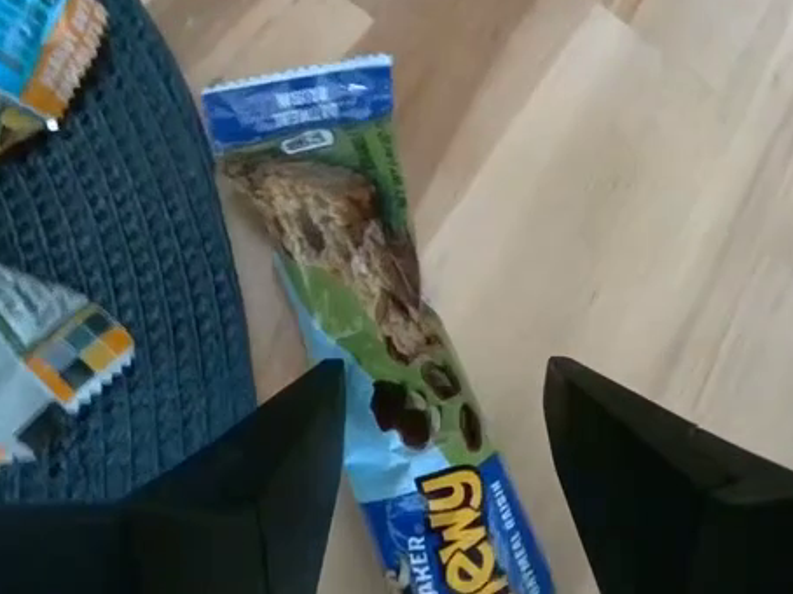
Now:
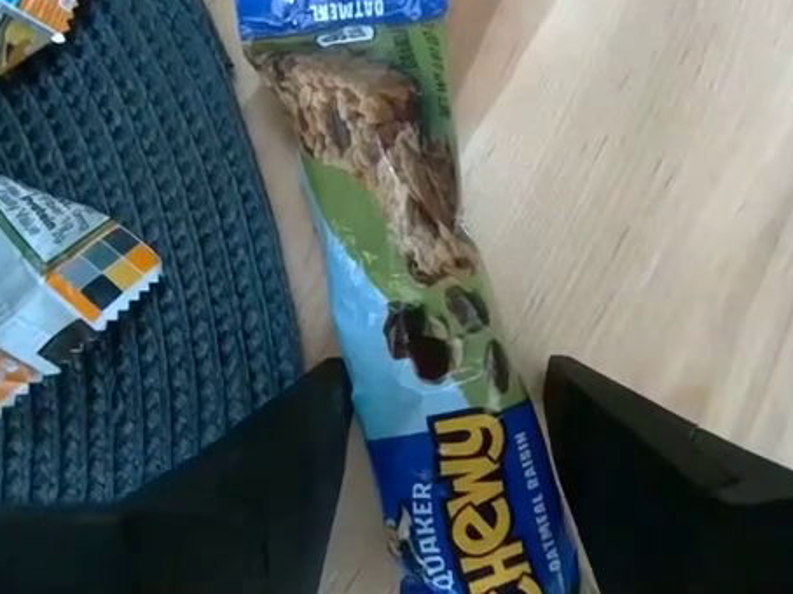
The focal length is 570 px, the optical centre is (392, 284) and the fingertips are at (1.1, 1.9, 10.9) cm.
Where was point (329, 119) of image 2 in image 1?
[303, 225]
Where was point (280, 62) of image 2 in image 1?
[252, 173]
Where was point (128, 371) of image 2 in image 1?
[92, 447]
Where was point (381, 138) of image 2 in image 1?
[352, 238]
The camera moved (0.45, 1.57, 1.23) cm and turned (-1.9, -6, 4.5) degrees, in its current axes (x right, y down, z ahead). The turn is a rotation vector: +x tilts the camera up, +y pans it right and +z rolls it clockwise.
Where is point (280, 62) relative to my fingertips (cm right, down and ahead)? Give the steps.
In image 1: (252, 173)
Lens distortion: small
With the camera's turn undone = (252, 173) rotated by (1.9, 6, -4.5) degrees = (304, 165)
Shift in y = 165 - 62 = 103 px
Pixels from centre = 165 - 284 = -119 px
Depth = (focal length * move down - pixels from centre * move ahead) / shift = (570 * 1.57 - (-119) * 1.23) / 103 = (894.9 - (-146.37)) / 103 = 1041.27 / 103 = 10.1 cm
Right of the camera = (x - centre x) * depth / focal length = (280 - 392) * 10.1 / 570 = -2.0 cm
Down from the camera = (y - centre y) * depth / focal length = (62 - 284) * 10.1 / 570 = -3.9 cm
Offset = (right, down, depth) - fingertips = (-2.0, -3.9, 10.1) - (1.1, 1.9, 10.9) = (-3.1, -5.8, -0.8) cm
Would closing now pinch that exact spot? no
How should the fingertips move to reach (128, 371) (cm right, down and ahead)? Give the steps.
In image 1: (92, 447)
Lens distortion: small
With the camera's turn undone = (92, 447) rotated by (1.9, 6, -4.5) degrees = (179, 439)
Shift in y = 439 - 371 = 68 px
Pixels from centre = 439 - 284 = 155 px
Depth = (focal length * move down - pixels from centre * move ahead) / shift = (570 * 1.57 - 155 * 1.23) / 68 = (894.9 - 190.65) / 68 = 704.25 / 68 = 10.4 cm
Right of the camera = (x - centre x) * depth / focal length = (128 - 392) * 10.4 / 570 = -4.8 cm
Down from the camera = (y - centre y) * depth / focal length = (371 - 284) * 10.4 / 570 = 1.6 cm
Offset = (right, down, depth) - fingertips = (-4.8, 1.6, 10.4) - (1.1, 1.9, 10.9) = (-5.9, -0.3, -0.5) cm
Would closing now pinch that exact spot? no
